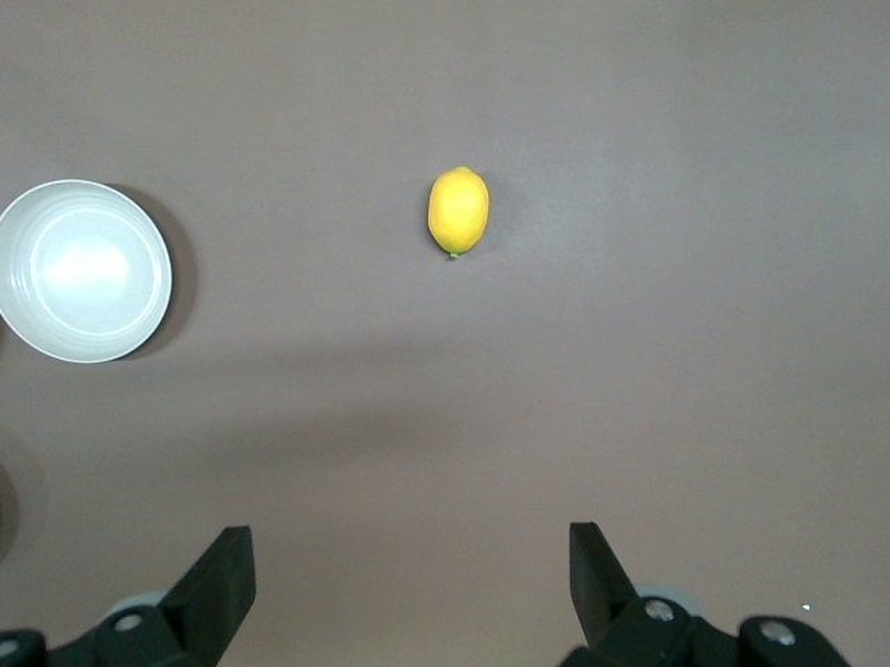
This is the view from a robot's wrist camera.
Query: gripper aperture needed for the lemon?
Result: 59 mm.
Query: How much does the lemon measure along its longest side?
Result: 88 mm.
